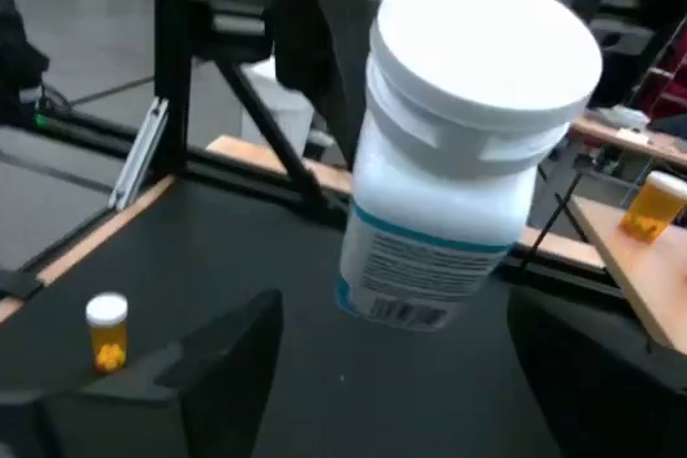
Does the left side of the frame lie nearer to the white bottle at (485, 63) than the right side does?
No

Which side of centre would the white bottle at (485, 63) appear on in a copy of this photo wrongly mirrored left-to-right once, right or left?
Left

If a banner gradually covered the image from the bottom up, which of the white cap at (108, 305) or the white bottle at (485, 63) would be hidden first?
The white cap

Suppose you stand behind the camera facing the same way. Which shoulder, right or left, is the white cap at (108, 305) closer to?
Left

